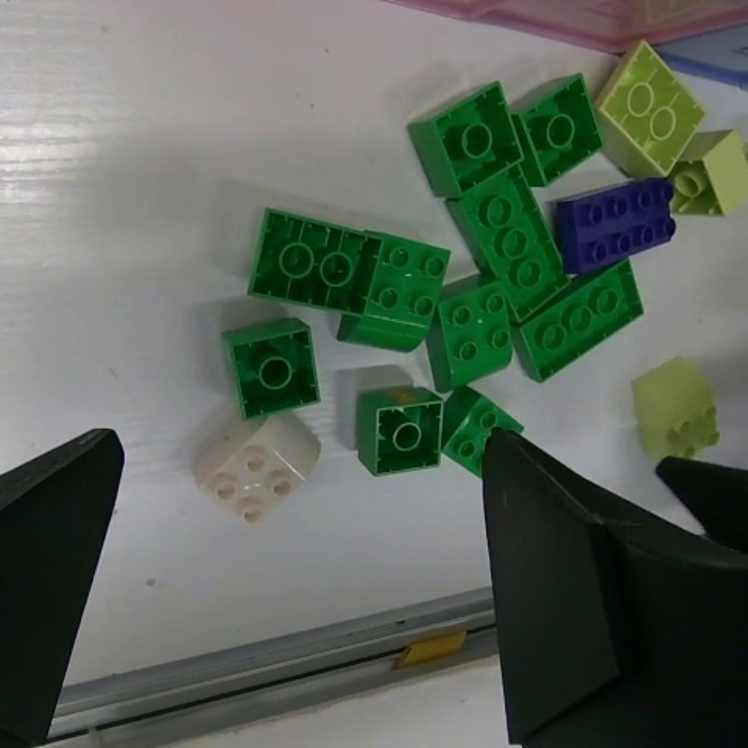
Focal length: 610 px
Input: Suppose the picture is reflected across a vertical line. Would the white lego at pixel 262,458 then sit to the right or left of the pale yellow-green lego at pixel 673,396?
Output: right
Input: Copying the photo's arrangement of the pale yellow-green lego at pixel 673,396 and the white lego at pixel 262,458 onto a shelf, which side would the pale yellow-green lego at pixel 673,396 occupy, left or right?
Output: right
